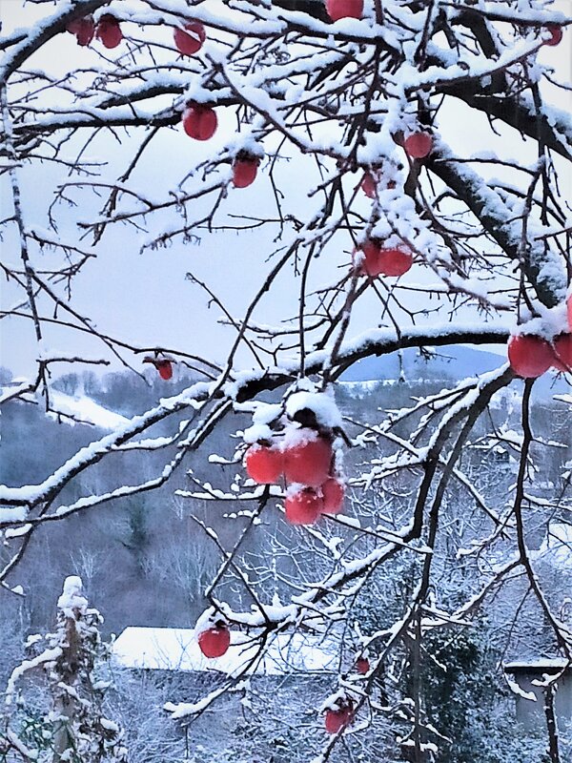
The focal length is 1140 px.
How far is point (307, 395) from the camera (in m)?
1.478
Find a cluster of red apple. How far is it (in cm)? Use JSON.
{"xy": [299, 476], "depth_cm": 147.3}
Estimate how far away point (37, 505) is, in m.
1.976
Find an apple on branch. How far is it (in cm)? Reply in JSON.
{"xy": [308, 461], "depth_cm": 146.6}
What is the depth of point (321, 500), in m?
1.558
